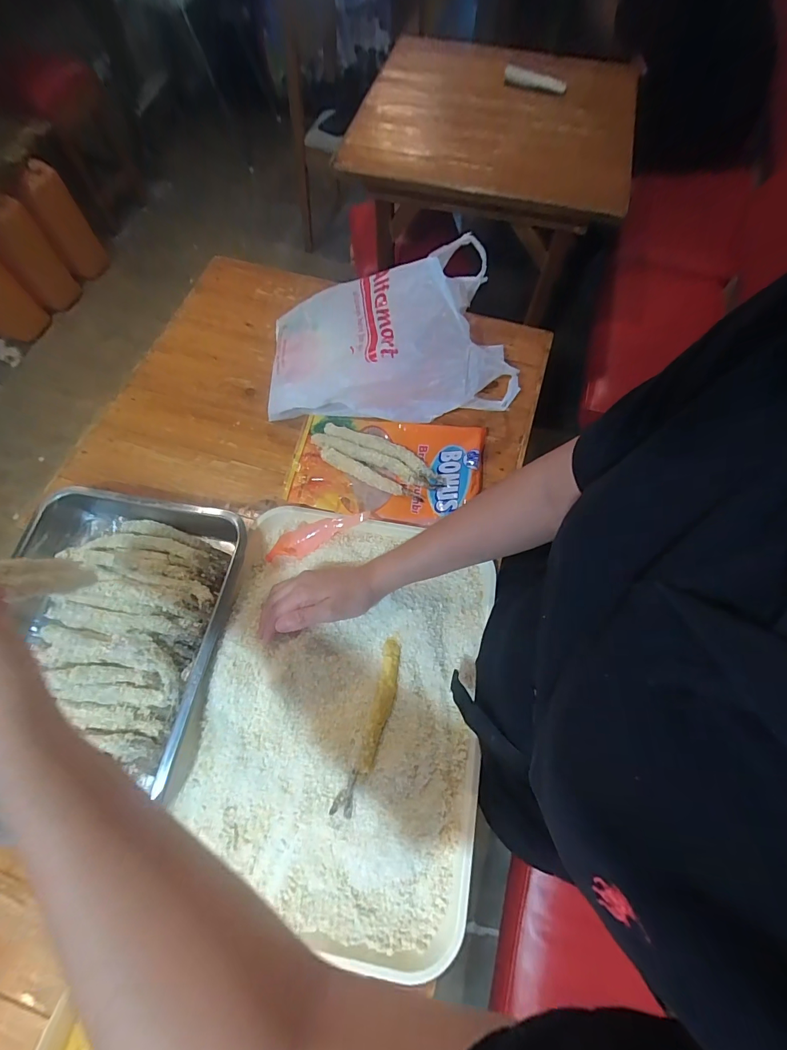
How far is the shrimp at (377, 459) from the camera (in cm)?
54.4
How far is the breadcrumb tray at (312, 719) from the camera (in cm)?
43.2
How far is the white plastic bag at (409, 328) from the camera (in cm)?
56.0
